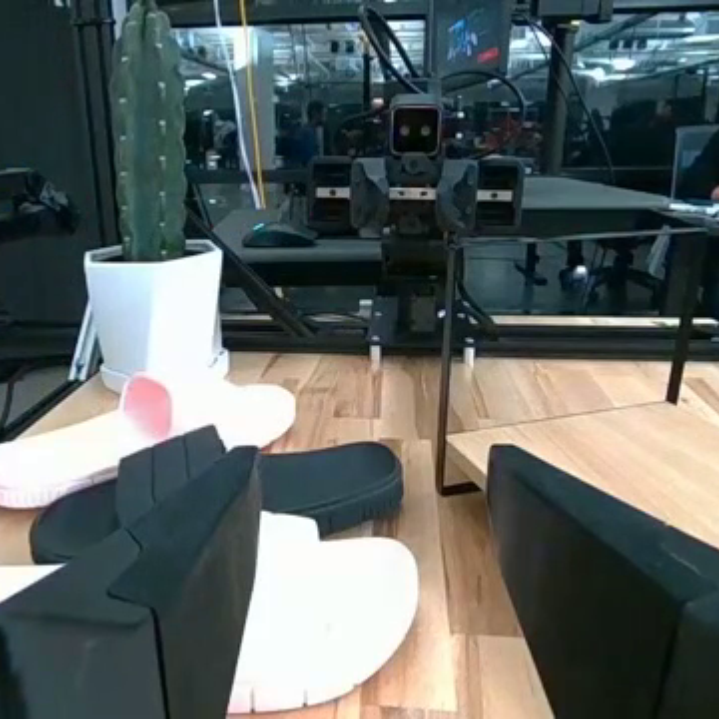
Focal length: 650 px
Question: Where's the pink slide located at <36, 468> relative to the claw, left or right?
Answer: Going by the photo, left.

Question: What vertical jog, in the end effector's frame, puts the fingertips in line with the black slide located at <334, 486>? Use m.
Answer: Move 0.174 m down.

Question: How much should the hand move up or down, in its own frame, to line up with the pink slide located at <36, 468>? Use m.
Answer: The gripper should go 0.178 m down.

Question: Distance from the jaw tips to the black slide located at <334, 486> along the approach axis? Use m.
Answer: About 0.280 m, forward only.

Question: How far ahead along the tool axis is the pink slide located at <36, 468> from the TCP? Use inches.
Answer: About 12.1 in, forward only.

